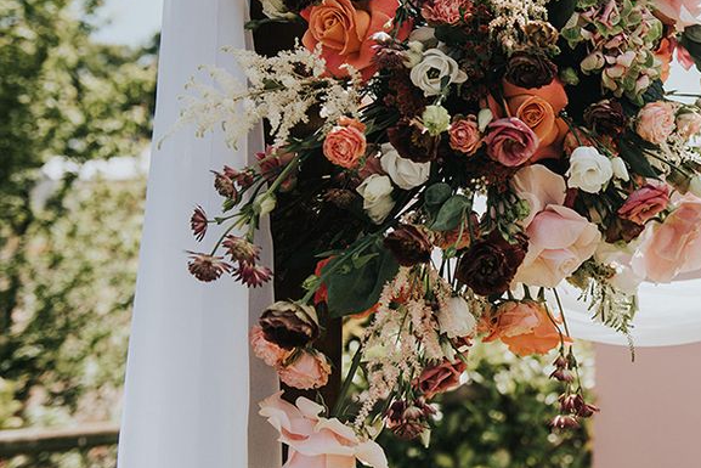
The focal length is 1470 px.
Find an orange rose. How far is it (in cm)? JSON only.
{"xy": [349, 30], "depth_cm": 138.5}
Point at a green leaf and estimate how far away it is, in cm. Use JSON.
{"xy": [357, 281], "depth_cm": 132.5}
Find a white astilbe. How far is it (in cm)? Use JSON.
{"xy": [263, 95], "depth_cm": 135.4}
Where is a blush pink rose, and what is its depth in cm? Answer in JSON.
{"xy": [318, 449], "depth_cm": 135.3}
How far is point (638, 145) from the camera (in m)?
1.421
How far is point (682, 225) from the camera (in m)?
1.436
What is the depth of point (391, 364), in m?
1.365
